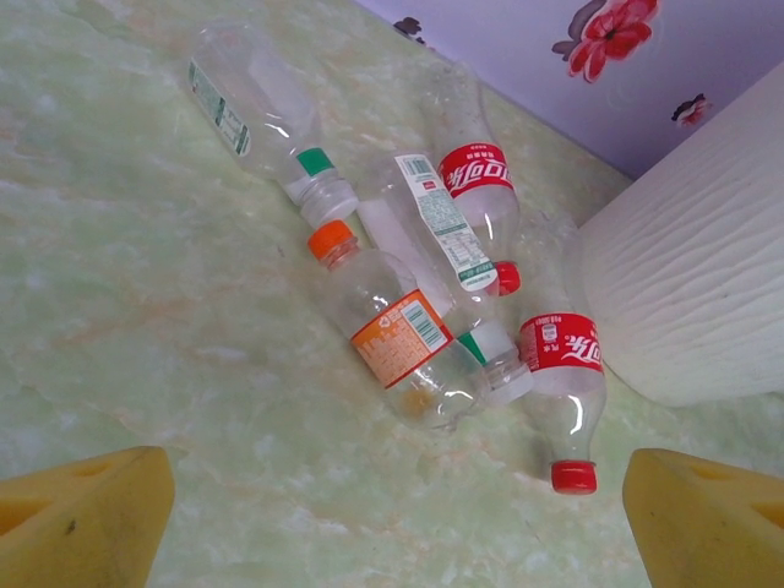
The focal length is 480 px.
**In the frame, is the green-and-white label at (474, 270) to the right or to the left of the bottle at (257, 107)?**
right

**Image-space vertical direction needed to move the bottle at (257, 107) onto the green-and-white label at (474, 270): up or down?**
down

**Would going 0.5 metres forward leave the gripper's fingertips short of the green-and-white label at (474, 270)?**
no

